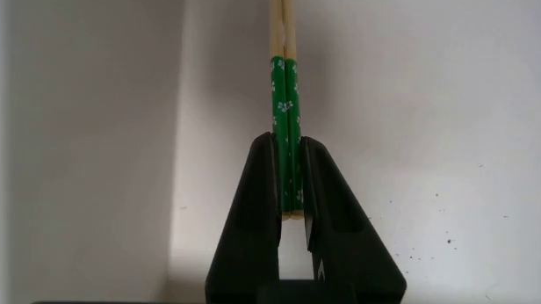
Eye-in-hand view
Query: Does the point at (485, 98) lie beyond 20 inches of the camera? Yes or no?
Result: No.
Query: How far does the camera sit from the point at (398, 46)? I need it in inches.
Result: 7.9 inches or so.
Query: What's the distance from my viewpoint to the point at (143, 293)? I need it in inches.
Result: It's roughly 8.1 inches from the lens.
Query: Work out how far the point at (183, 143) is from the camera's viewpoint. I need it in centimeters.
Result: The camera is 21.6 centimeters from the point at (183, 143).
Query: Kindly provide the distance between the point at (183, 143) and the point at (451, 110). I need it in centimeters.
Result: Estimated: 19.5 centimeters.
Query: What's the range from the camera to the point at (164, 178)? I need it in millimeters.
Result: Approximately 211 millimeters.
